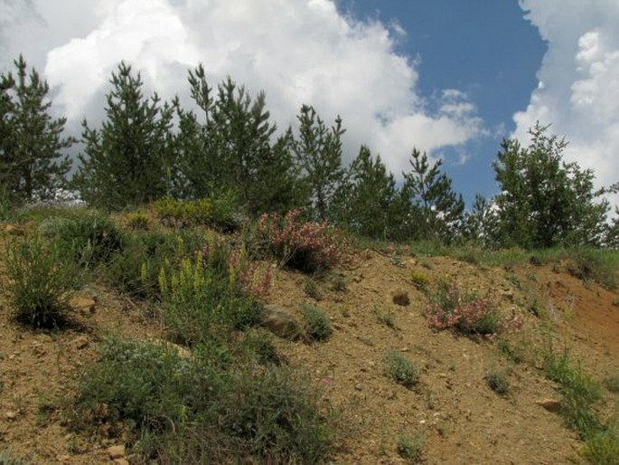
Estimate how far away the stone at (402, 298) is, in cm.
745.3
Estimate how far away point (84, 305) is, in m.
4.820
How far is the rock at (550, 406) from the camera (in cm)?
574.6
